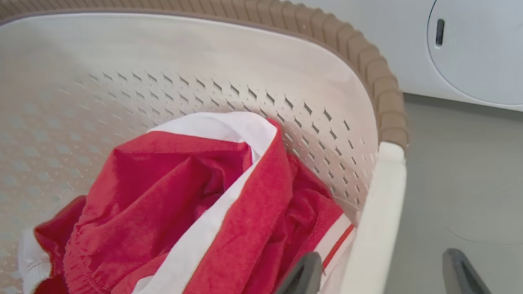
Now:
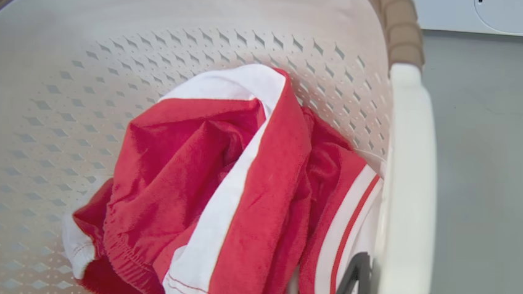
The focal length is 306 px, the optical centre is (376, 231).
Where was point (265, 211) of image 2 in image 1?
moved
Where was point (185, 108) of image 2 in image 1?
moved
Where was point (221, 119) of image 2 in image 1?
moved
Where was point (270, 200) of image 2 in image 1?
moved
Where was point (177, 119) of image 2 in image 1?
moved
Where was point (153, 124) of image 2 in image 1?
moved
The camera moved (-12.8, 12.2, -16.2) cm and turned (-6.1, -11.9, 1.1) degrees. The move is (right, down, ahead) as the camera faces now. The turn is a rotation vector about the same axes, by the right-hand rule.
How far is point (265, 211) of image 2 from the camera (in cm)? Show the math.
Same point in image 1: it moved, so can't triangulate
Depth ≈ 14.3 cm
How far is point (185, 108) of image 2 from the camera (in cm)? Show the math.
Same point in image 1: it moved, so can't triangulate
Depth ≈ 16.5 cm
